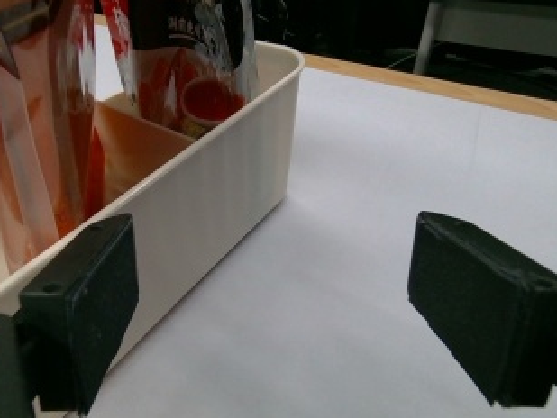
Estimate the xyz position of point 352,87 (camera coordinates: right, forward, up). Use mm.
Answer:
(70, 383, 116)

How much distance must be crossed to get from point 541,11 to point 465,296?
5.509ft

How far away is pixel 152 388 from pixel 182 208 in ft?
0.275

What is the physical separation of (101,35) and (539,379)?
23.30 inches

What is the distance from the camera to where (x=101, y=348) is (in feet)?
0.238

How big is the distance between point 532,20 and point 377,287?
5.214ft

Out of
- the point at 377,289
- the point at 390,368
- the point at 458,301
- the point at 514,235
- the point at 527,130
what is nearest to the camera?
the point at 458,301

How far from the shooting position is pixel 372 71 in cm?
44.2

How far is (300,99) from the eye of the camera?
0.366 meters

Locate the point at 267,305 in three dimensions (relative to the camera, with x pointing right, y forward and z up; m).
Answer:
(-0.006, 0.205, -0.050)

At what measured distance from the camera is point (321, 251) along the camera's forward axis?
23.2cm

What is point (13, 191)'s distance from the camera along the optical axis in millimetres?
107

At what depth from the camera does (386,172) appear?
28.7 centimetres

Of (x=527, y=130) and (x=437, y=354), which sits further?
(x=527, y=130)

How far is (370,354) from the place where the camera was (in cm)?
18.8

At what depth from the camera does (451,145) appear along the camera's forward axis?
0.311 meters

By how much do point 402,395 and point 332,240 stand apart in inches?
3.60

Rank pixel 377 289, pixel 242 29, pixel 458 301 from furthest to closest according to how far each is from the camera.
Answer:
pixel 377 289 → pixel 242 29 → pixel 458 301

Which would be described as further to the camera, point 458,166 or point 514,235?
point 458,166

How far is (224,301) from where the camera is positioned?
206 millimetres

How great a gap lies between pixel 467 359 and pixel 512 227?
0.641ft

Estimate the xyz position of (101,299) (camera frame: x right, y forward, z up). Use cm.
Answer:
(-3.4, 7.3, -1.8)

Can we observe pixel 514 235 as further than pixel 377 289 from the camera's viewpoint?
Yes
